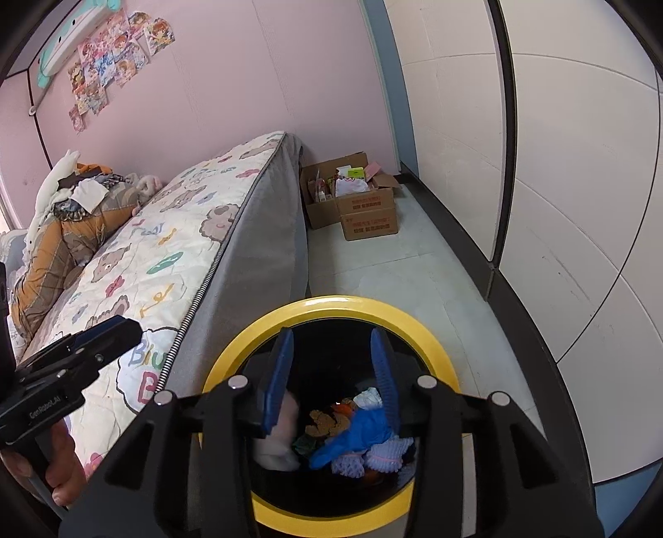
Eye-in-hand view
How far is the surface at (429, 71) from me, looking through this camera? Depth: 66.8 centimetres.
Quick sanity check: the surface at (511, 186) more than 120 centimetres out from the camera? Answer yes or no. no
Next, the distance between the surface at (356, 126) and the surface at (511, 186). I'd say 120.3 centimetres.
How far would I have to move to get from the surface at (217, 179) to the surface at (193, 183) in a straight line? Looks like 27.2 centimetres.
What depth does the camera see the surface at (361, 59) at? 113.7 centimetres from the camera.
